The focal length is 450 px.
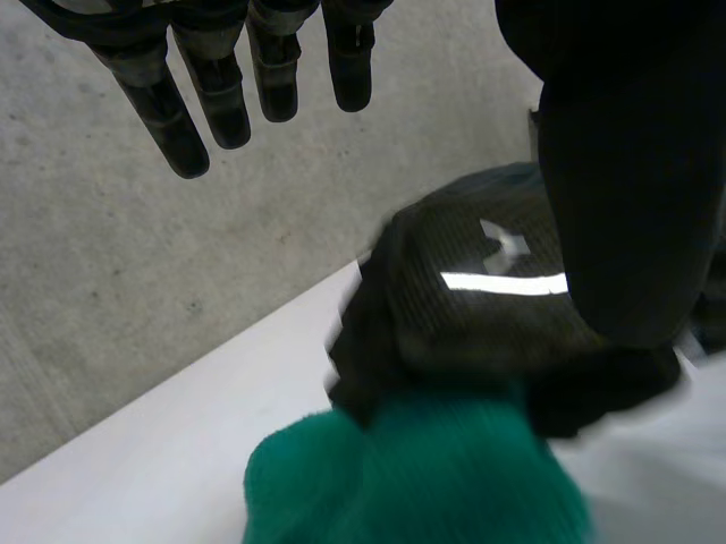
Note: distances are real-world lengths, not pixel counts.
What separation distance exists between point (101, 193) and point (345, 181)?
462 mm

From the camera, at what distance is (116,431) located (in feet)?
1.76

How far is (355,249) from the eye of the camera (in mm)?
936

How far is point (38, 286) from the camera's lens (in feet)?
1.75

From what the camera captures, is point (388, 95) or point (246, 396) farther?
point (388, 95)

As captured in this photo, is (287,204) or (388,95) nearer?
(287,204)

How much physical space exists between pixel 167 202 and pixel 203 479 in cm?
42.1

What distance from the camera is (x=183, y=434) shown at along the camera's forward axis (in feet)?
1.53

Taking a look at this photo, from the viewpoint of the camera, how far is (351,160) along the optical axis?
3.068 ft

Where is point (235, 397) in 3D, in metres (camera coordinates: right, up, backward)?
(-0.147, -0.139, -0.508)

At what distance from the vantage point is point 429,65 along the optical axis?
1.15 metres

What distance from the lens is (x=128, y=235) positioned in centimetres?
61.1

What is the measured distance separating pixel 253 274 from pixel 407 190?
1.564 ft

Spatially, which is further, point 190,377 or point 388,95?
point 388,95

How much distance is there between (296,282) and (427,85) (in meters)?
0.66

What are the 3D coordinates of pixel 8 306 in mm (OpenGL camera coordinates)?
(-414, -36, -513)

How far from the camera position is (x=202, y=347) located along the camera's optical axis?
0.69 meters
